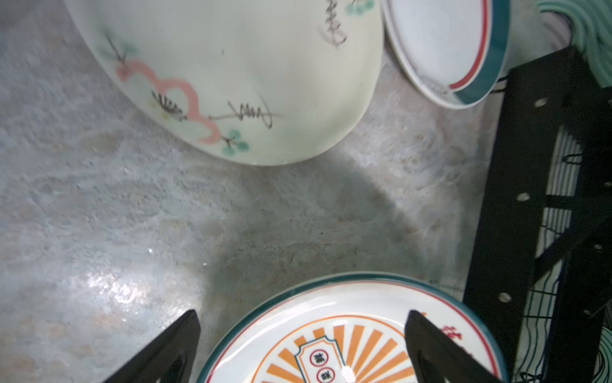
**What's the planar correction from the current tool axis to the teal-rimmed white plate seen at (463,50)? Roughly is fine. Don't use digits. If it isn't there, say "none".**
Eighteen centimetres to the right; twelve centimetres up

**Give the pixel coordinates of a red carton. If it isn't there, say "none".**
none

